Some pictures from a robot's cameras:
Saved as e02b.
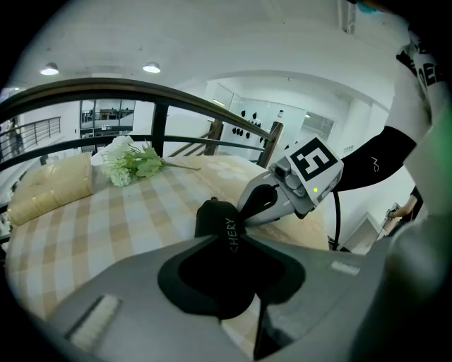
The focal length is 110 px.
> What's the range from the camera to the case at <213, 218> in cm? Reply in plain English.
12.5 centimeters from the camera.
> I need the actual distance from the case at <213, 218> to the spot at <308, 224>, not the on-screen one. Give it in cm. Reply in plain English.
Roughly 29.5 centimeters in a straight line.
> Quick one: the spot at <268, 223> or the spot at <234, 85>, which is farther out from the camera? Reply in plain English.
The spot at <234, 85> sits farther back.
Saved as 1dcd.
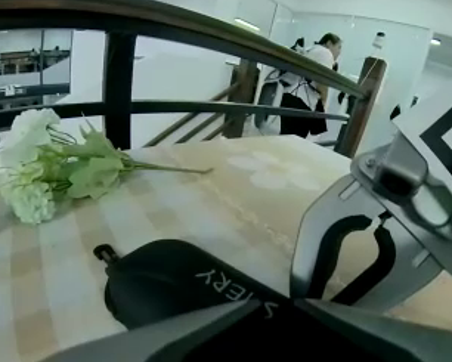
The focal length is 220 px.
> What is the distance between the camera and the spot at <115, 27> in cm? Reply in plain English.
Roughly 38.7 centimeters.
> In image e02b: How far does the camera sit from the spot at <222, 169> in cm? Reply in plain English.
I'd estimate 43.1 centimeters.
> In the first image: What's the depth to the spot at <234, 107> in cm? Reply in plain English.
It's about 373.6 centimeters away.
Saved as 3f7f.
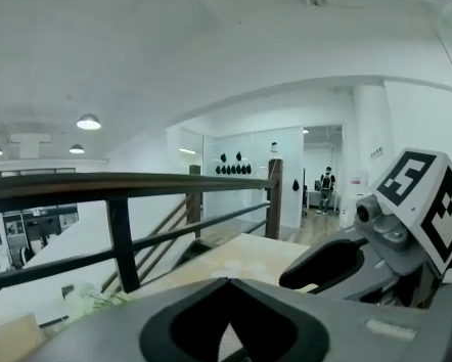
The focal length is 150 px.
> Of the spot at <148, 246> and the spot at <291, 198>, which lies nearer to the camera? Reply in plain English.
Going with the spot at <148, 246>.
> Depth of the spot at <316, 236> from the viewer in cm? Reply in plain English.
Estimated at 267.0 centimeters.
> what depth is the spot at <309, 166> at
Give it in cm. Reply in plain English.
399.3 centimeters or so.
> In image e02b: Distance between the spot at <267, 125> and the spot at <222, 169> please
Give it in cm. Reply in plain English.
Looks like 370.4 centimeters.
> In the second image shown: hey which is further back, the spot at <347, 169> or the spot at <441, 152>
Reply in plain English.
My answer is the spot at <347, 169>.
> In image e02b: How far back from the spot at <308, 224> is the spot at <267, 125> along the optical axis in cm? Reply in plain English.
Something like 303.6 centimeters.
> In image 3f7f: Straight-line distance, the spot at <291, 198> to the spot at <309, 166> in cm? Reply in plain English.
Close to 127.8 centimeters.
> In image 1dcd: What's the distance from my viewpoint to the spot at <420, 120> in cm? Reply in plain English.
I'd estimate 8.5 centimeters.
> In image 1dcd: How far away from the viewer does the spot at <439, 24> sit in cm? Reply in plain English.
It's about 180.1 centimeters away.
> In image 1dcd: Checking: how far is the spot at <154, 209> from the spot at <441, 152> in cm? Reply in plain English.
Best guess: 26.4 centimeters.
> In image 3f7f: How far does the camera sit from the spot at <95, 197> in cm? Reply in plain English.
I'd estimate 32.9 centimeters.
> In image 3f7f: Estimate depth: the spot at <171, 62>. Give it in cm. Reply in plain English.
It's roughly 262.0 centimeters from the lens.
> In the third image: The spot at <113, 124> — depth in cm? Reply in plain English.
That's 391.3 centimeters.
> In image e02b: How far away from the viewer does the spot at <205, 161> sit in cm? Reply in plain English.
Approximately 45.9 centimeters.
